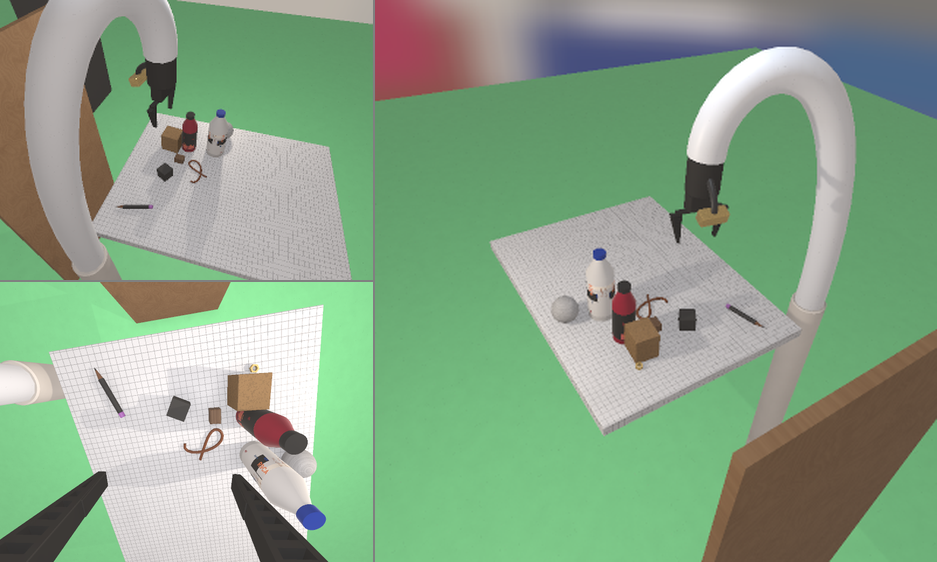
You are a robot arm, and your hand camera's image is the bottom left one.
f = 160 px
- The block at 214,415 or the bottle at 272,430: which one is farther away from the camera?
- Probably the block.
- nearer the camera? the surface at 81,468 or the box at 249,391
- The box at 249,391 is closer to the camera.
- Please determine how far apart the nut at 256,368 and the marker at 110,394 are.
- Around 12.4 in.
